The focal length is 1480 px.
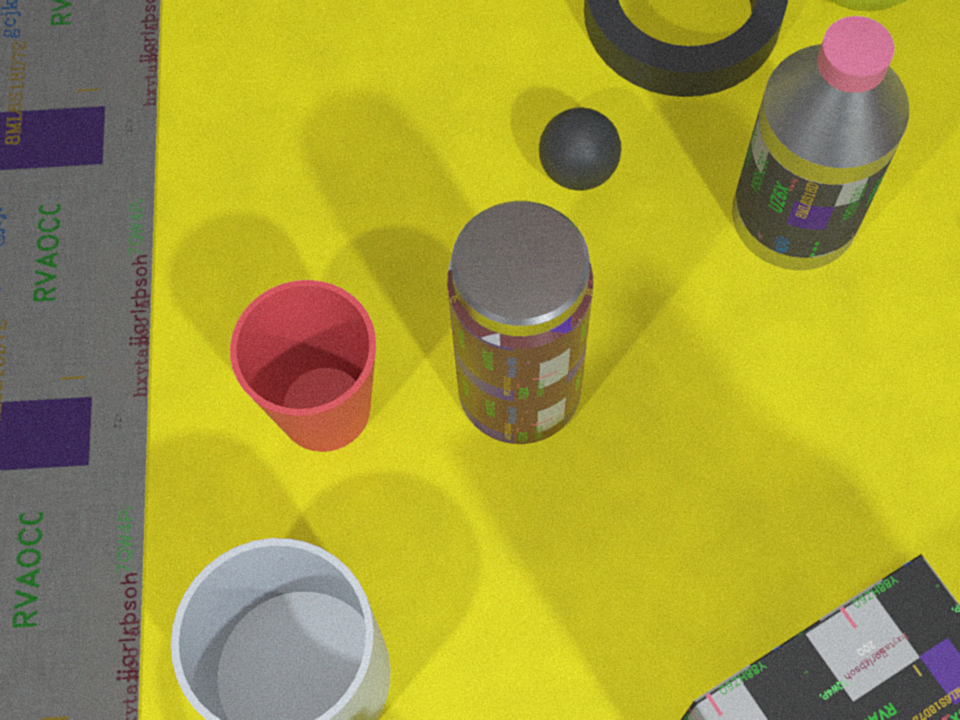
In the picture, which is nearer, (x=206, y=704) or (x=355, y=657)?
(x=206, y=704)

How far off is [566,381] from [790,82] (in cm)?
16.6

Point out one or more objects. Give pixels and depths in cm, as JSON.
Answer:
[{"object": "jar", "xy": [520, 319], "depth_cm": 59.0}, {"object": "bottle", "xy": [821, 147], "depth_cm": 65.6}]

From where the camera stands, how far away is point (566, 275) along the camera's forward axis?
1.956ft

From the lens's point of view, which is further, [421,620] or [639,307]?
[639,307]

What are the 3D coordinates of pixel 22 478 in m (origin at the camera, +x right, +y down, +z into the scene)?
(-0.421, 0.109, 1.363)

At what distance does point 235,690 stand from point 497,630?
124 mm

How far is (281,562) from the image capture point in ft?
2.12

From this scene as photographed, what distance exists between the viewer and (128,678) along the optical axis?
4.240 feet

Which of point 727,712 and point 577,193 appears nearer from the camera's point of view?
point 727,712

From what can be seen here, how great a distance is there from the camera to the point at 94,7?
1.55 meters

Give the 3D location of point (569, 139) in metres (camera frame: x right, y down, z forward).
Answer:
(0.045, -0.111, 0.743)

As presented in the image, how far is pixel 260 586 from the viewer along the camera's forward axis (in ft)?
2.21

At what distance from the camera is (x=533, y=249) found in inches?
23.66

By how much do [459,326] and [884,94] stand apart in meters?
0.21

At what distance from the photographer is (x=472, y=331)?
61.0 centimetres

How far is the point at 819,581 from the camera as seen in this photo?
699 millimetres

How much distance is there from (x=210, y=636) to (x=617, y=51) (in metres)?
0.37
